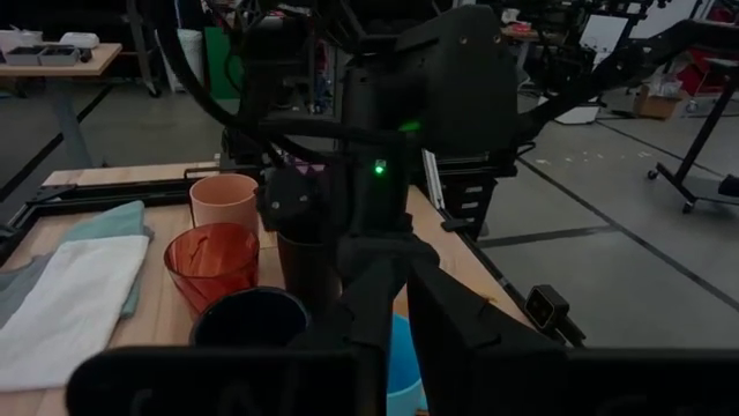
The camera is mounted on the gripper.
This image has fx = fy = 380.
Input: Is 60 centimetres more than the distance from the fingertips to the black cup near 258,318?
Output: Yep
